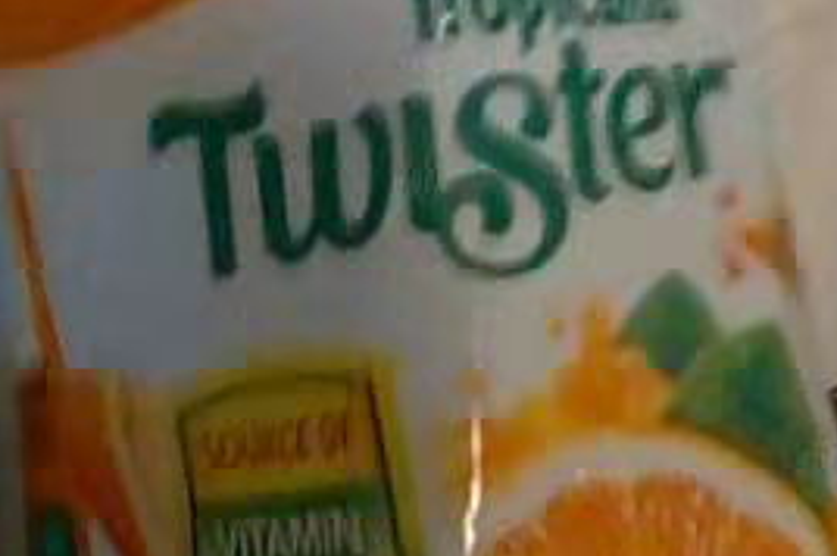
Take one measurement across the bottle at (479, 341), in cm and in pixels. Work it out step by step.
True size ≈ 4.6 cm
Opposite edges: (23, 415), (797, 291)
Apparent size = √((797 − 23)² + (415 − 291)²) = 784 px
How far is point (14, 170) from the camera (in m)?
0.077
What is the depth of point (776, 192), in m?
0.079
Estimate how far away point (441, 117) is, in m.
0.066
